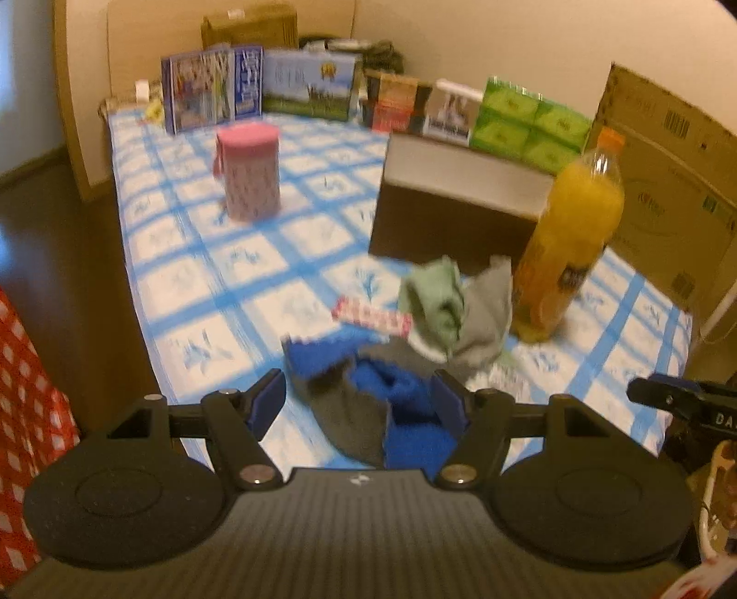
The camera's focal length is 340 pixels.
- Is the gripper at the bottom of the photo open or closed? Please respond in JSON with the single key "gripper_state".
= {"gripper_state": "open"}
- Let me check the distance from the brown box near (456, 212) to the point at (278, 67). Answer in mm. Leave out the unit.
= 782
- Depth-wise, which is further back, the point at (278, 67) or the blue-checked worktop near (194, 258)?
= point at (278, 67)
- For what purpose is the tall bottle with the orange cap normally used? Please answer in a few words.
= Holding and pouring liquid.
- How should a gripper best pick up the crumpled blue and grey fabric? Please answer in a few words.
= Pinch a raised fold and lift gently.
